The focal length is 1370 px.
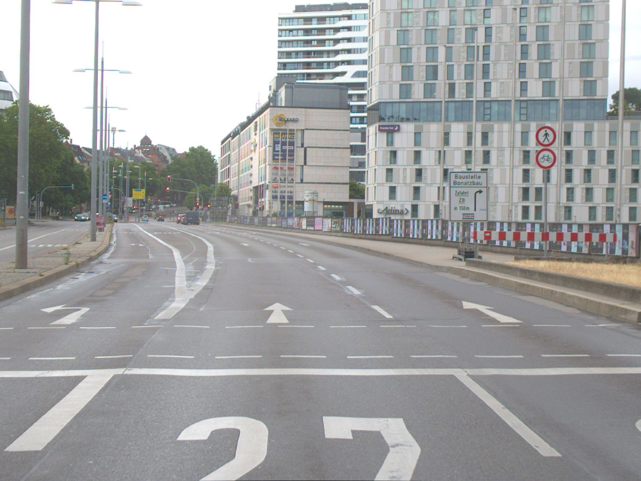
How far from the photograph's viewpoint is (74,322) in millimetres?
19352

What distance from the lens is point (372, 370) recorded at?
13419mm

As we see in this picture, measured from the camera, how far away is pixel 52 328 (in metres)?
18.7

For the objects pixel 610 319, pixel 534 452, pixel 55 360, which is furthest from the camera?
pixel 610 319

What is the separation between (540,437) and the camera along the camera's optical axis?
9.42 meters

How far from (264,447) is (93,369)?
16.2ft

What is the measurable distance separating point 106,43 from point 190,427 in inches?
2467

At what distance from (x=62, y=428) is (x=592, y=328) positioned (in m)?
10.3

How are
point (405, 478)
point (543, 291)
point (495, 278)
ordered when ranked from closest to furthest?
point (405, 478)
point (543, 291)
point (495, 278)

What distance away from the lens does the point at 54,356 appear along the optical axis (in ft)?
48.6

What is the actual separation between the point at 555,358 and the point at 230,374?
3607mm

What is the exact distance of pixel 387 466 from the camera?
28.0 ft

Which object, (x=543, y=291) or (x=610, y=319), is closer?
(x=610, y=319)

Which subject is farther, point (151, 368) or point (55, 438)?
point (151, 368)

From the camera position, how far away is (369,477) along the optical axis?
26.2 feet

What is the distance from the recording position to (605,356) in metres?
14.6

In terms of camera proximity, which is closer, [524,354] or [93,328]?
[524,354]

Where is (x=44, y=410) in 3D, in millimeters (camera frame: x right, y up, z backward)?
(-2191, -1337, -10859)

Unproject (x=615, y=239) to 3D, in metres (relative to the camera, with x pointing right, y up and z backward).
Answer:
(8.11, 0.01, -37.84)

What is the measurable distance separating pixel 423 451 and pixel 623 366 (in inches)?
219

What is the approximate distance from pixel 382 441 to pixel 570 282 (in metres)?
17.6

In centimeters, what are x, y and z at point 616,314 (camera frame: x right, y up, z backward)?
(446, -111, -2080)

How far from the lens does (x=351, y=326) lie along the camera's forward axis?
18818mm
